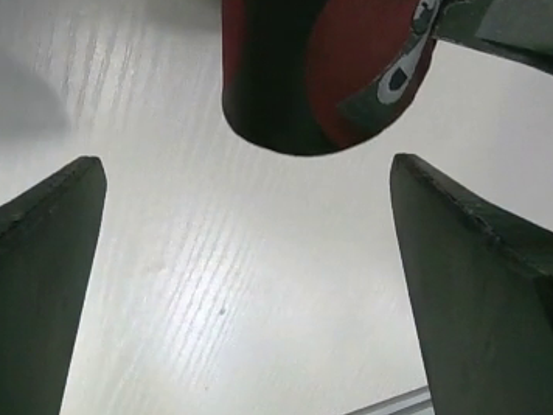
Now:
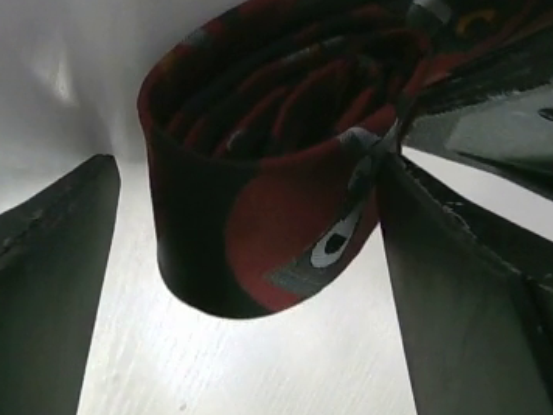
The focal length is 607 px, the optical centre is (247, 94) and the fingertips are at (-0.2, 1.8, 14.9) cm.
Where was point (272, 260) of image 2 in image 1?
[342, 90]
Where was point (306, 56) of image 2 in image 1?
out of view
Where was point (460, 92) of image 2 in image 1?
out of view
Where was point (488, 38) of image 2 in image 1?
out of view
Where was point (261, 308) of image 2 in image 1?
[329, 144]
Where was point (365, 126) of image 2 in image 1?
out of view
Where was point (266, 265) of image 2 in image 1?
[336, 94]
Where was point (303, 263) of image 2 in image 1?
[370, 96]
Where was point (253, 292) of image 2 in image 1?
[323, 124]
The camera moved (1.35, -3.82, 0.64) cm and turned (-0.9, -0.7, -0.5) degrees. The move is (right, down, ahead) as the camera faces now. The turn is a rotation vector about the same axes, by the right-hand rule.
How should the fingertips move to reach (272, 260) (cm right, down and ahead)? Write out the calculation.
In image 1: (342, 90)
Lens distortion: small
Without the rotation = (342, 90) rotated by (0.9, 0.7, 0.5) degrees = (350, 81)
Parallax in y = 81 − 260 = -179 px
Pixels from centre = 81 − 94 = -13 px
Depth = (focal length × move down − pixels from centre × move ahead) ÷ parallax = (607 × (-3.82) − (-13) × 0.64) ÷ (-179) = (-2318.74 − (-8.32)) ÷ (-179) = -2310.42 ÷ (-179) = 12.9 cm
Right of the camera = (x − centre x) × depth ÷ focal length = (272 − 247) × 12.9 ÷ 607 = 0.5 cm
Down from the camera = (y − centre y) × depth ÷ focal length = (260 − 94) × 12.9 ÷ 607 = 3.5 cm
Offset = (right, down, depth) − fingertips = (0.5, 3.5, 12.9) − (-0.2, 1.8, 14.9) = (0.7, 1.7, -2.0) cm
Between the fingers? maybe
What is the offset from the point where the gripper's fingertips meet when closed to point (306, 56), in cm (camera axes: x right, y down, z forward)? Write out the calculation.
In image 1: out of view, so can't triangulate
Estimated depth ≈ 15.7 cm
Right of the camera = (x − centre x) × depth ÷ focal length = (306 − 247) × 15.7 ÷ 607 = 1.5 cm
Down from the camera = (y − centre y) × depth ÷ focal length = (56 − 94) × 15.7 ÷ 607 = -1.0 cm
Offset = (right, down, depth) − fingertips = (1.5, -1.0, 15.7) − (-0.2, 1.8, 14.9) = (1.7, -2.8, 0.8) cm
Between the fingers? no
